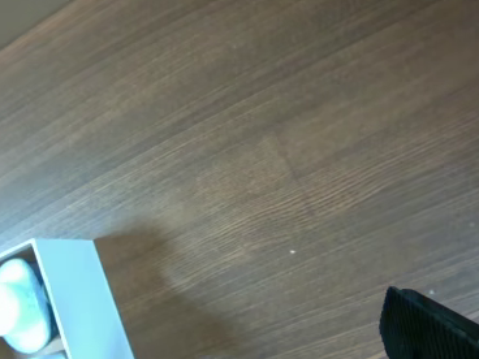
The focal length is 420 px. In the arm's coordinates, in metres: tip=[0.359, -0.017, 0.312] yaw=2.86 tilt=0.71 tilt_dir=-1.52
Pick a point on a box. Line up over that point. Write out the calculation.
Box: at (91, 340)
Where the gripper would land: (286, 265)
Gap right in the image ≈ -0.166 m
Gap up in the image ≈ -0.065 m
Image right, in the arm's axes = (cos(yaw), sin(yaw)) = (cos(2.86), sin(2.86)) = (-0.961, 0.278)
Image up, in the arm's axes = (-sin(yaw), cos(yaw)) = (-0.278, -0.961)
Move = gap right * image right + gap up * image up = -0.166 * (-0.961, 0.278) + (-0.065) * (-0.278, -0.961) = (0.178, 0.016) m
Goal = tip + move = (0.359, -0.017) + (0.178, 0.016) = (0.537, -0.001) m
Length of the move = sqrt(0.178^2 + 0.016^2) = 0.179 m
Lined up before moving (within 0.02 m)? 0.179 >= 0.02, so no
